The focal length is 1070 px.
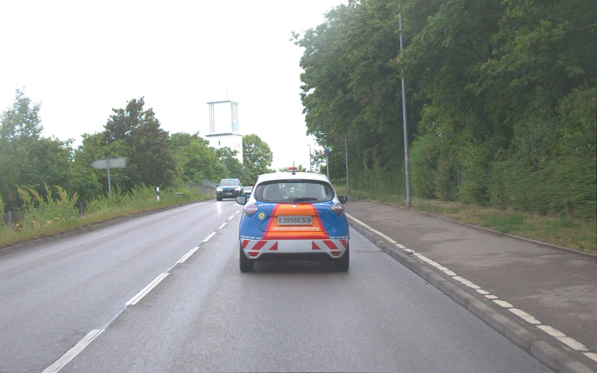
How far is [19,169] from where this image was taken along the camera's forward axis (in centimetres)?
5281

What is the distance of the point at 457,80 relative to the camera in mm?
38671

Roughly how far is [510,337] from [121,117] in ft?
186

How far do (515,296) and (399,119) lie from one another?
3976 centimetres

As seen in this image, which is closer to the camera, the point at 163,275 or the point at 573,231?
the point at 163,275

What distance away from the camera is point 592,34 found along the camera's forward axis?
2660 centimetres

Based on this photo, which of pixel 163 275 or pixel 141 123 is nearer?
pixel 163 275

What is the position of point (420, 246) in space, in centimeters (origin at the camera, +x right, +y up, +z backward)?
(236, -122, -2036)

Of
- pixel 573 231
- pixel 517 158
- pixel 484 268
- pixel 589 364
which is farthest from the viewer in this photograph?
pixel 517 158

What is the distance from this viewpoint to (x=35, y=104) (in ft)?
180

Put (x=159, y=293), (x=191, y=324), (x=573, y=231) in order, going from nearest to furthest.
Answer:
(x=191, y=324), (x=159, y=293), (x=573, y=231)

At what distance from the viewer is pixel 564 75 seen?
2652cm

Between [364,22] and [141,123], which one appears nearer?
[364,22]

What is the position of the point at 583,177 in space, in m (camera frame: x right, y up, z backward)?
(6.13, 0.10, -22.79)

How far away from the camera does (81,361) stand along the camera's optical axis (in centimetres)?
873

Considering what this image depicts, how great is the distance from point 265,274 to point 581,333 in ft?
23.9

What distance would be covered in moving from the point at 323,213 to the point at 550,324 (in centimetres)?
608

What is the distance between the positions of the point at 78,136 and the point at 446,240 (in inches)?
1477

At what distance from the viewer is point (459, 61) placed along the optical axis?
3358 cm

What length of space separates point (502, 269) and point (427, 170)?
29170mm

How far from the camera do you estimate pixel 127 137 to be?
64182 millimetres

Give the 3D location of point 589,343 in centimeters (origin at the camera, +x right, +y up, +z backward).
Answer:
(238, -130, -867)

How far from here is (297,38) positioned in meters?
61.2
